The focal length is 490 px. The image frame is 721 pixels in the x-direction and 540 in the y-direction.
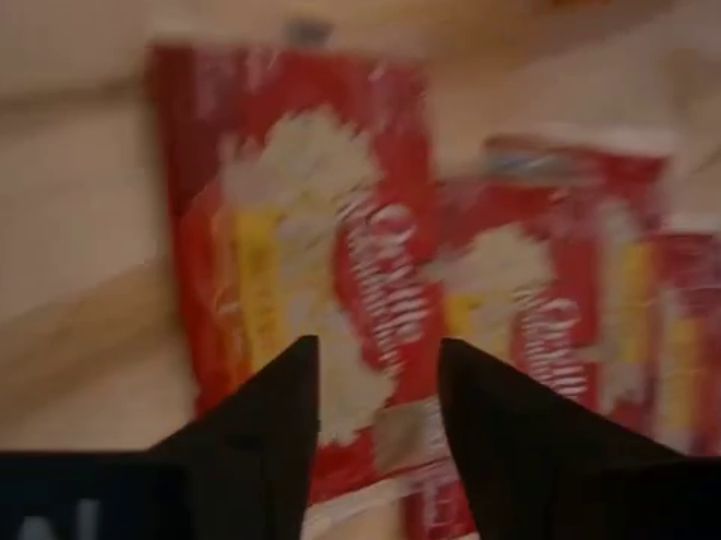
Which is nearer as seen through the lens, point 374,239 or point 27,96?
point 27,96

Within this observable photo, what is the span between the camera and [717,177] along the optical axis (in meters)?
0.424

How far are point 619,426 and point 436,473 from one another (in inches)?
6.70

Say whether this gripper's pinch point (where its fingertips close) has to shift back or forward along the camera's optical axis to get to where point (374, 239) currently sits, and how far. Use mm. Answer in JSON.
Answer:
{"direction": "forward", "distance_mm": 76}

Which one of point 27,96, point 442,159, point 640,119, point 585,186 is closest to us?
point 27,96

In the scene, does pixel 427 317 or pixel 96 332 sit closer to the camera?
pixel 96 332

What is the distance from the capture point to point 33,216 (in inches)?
5.05

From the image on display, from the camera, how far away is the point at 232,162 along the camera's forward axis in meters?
0.151

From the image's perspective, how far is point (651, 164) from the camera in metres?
0.274

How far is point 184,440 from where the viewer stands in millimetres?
60

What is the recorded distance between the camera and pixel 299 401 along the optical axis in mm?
76

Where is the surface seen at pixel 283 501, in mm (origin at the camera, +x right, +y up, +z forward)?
(-11, -32, 67)

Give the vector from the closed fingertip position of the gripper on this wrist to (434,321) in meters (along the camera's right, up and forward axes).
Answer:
(0.026, -0.002, 0.096)

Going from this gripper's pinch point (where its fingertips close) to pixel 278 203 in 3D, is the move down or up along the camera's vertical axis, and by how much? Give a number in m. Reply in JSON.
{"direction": "up", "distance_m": 0.042}

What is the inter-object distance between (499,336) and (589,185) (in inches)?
3.82

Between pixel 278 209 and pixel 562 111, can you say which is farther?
pixel 562 111

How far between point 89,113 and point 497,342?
0.601 ft

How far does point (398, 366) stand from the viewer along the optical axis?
0.645 ft

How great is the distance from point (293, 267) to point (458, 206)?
0.284 feet

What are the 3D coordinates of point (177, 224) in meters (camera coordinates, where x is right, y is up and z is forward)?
(-0.057, 0.014, 0.148)

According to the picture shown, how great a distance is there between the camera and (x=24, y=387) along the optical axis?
0.424ft

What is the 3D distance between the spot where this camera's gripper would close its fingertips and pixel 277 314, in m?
0.064

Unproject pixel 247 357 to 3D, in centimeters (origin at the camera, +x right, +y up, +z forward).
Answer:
(-3.8, -2.9, 15.9)

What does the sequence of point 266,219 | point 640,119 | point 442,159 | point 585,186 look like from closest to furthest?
1. point 266,219
2. point 442,159
3. point 585,186
4. point 640,119

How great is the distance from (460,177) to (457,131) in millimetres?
22

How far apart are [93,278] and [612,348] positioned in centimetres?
25.0

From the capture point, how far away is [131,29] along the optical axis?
0.140 metres
